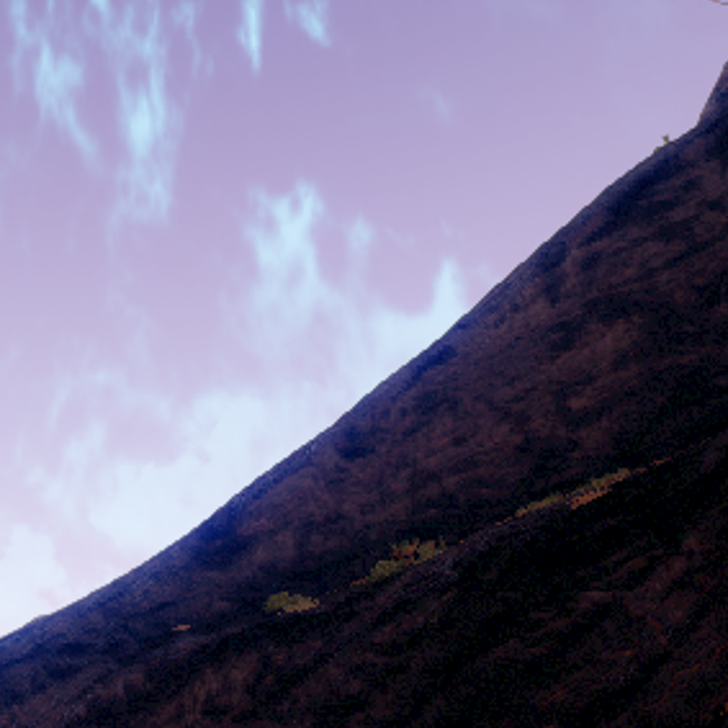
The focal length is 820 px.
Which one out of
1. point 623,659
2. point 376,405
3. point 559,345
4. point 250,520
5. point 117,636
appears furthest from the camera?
point 376,405

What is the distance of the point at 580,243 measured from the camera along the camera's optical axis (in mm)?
15215

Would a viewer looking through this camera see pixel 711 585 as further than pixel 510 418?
No

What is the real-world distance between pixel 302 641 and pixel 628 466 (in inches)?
187

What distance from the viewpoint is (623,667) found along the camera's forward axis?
6050 mm

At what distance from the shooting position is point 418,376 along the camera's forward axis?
52.9 feet

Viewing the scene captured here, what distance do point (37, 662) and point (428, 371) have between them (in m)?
8.83

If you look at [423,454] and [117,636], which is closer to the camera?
[117,636]

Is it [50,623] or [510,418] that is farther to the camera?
[50,623]

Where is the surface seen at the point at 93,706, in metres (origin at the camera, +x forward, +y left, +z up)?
(10.40, 3.68, -4.69)

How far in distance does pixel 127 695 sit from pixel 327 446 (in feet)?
21.6

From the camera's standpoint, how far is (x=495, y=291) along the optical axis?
16.9 metres

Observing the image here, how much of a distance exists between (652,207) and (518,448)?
15.9ft

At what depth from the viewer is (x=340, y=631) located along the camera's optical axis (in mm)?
9653

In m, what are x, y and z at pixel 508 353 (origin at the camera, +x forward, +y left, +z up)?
(14.70, -2.36, 0.08)

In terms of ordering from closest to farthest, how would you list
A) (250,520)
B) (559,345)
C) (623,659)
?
(623,659)
(559,345)
(250,520)

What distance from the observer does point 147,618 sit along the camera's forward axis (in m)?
13.0

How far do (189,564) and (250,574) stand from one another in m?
1.56

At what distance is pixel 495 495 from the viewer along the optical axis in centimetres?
1241

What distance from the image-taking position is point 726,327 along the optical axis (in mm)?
12156

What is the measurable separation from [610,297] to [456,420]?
307 cm

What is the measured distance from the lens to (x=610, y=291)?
45.7 ft

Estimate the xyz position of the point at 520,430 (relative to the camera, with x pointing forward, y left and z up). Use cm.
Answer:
(1321, -234, -112)
